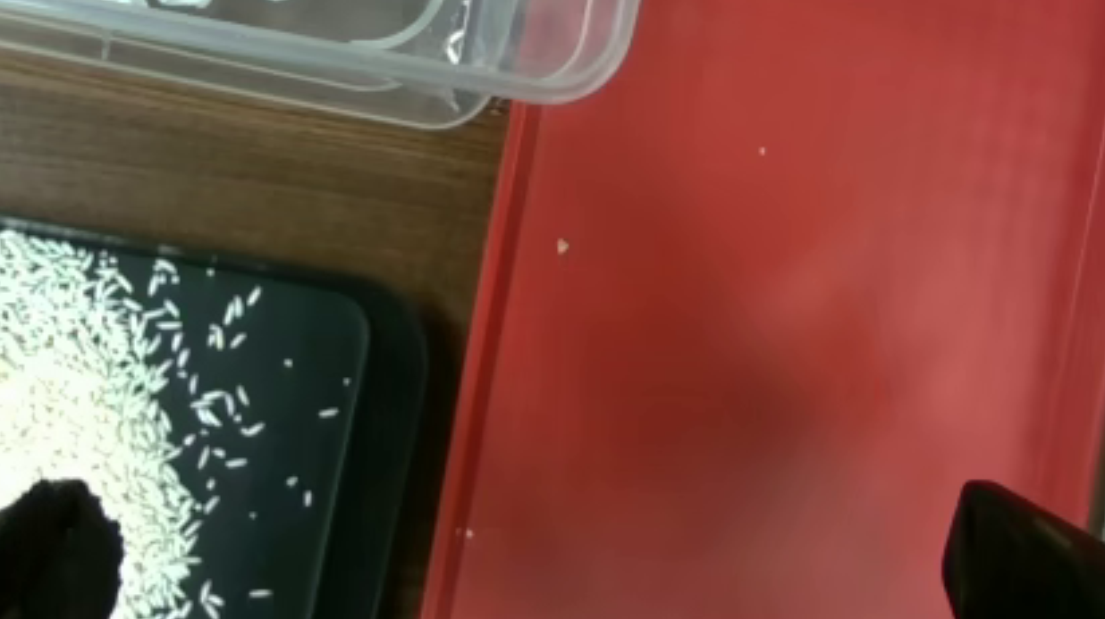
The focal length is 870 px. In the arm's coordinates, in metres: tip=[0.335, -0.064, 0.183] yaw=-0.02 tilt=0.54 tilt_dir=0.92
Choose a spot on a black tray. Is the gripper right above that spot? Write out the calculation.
Black tray: pixel (331, 325)
Spot straight below the gripper: (325, 307)
Gap right in the picture ≈ 0.002 m
Gap up in the picture ≈ -0.006 m
Picture right, in the arm's axes = (cos(yaw), sin(yaw)) = (cos(-0.02), sin(-0.02)) = (1.000, -0.020)
Picture up, in the arm's axes = (-sin(yaw), cos(yaw)) = (0.020, 1.000)
Move = gap right × picture right + gap up × picture up = 0.002 × (1.000, -0.020) + (-0.006) × (0.020, 1.000) = (0.002, -0.006) m
Goal = tip + move = (0.335, -0.064) + (0.002, -0.006) = (0.337, -0.070) m
Length of the move = √(0.002² + (-0.006)²) = 0.006 m
Lined up (within 0.02 m)? 0.006 < 0.02, so yes
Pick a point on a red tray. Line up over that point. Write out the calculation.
Red tray: pixel (803, 298)
Spot straight below the gripper: (325, 307)
Gap right in the picture ≈ 0.183 m
Gap up in the picture ≈ -0.002 m
Picture right, in the arm's axes = (cos(yaw), sin(yaw)) = (cos(-0.02), sin(-0.02)) = (1.000, -0.020)
Picture up, in the arm's axes = (-sin(yaw), cos(yaw)) = (0.020, 1.000)
Move = gap right × picture right + gap up × picture up = 0.183 × (1.000, -0.020) + (-0.002) × (0.020, 1.000) = (0.183, -0.006) m
Goal = tip + move = (0.335, -0.064) + (0.183, -0.006) = (0.518, -0.070) m
Length of the move = √(0.183² + (-0.006)²) = 0.183 m
Lined up already (within 0.02 m)? 0.183 ≥ 0.02, so no
